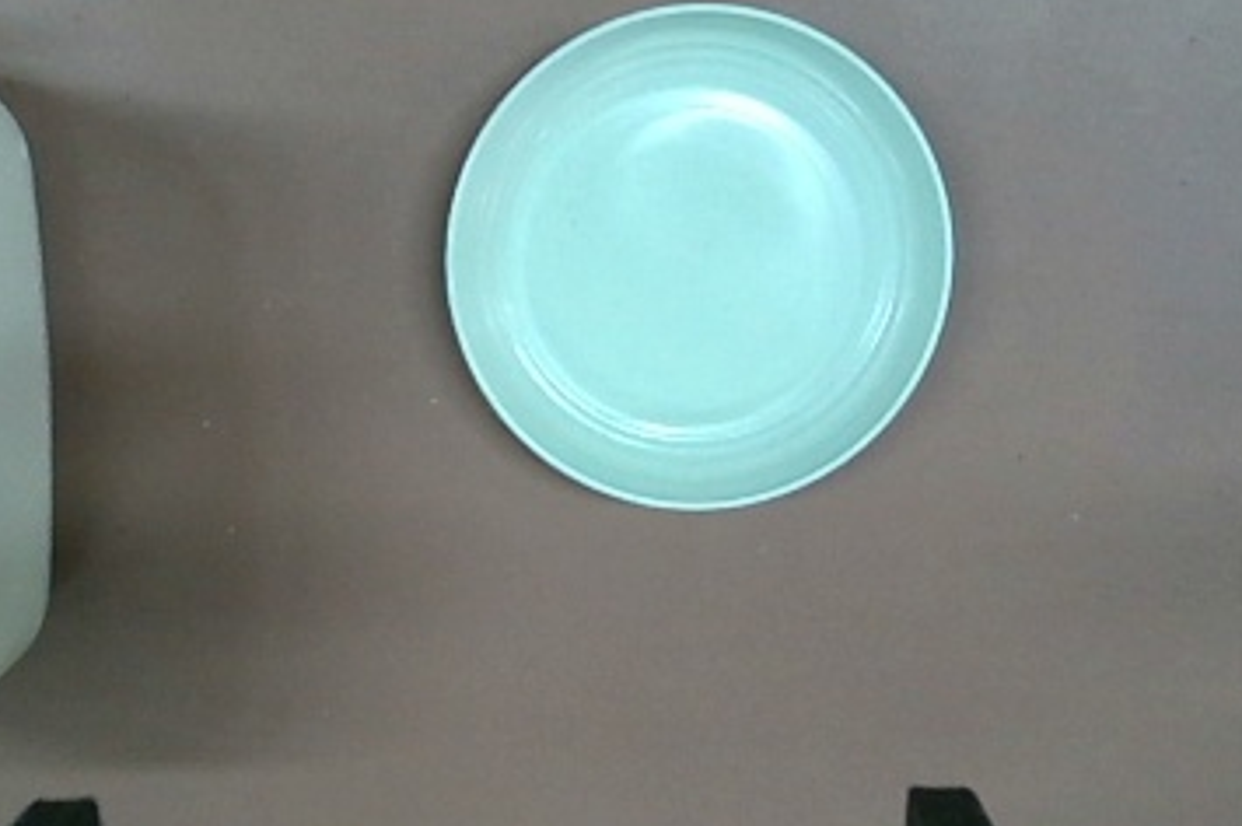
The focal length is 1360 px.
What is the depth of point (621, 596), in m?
0.57
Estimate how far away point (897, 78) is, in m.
0.55
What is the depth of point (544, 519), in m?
0.57
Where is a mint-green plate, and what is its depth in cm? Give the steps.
Location: (701, 225)
Edges: (449, 259), (953, 259)
Span in the image = 953 - 449 = 504 px
Physical span ~ 19.9 cm
Distance from the camera = focal length * physical span / span in the image = 1360 * 19.9 / 504 = 53.7 cm
